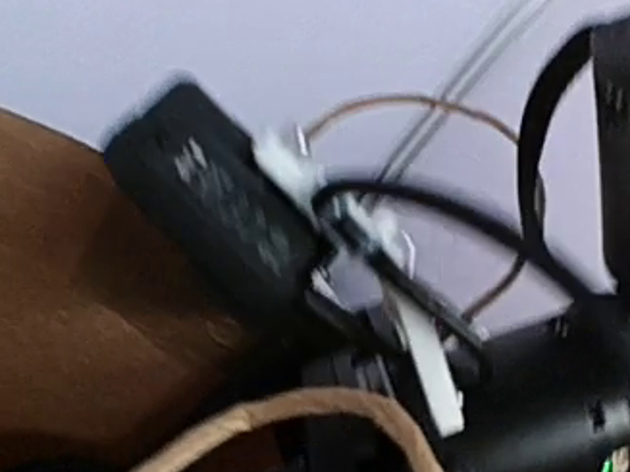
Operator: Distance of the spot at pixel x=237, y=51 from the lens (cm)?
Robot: It's 70.8 cm away.
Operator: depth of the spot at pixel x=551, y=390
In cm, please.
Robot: Approximately 13.8 cm.
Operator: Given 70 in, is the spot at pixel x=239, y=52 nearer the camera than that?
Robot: Yes.
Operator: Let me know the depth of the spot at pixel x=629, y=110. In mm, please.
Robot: 111 mm from the camera.
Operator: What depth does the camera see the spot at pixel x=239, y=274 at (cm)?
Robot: I'd estimate 12.9 cm.
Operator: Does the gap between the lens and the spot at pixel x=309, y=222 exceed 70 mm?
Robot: Yes.
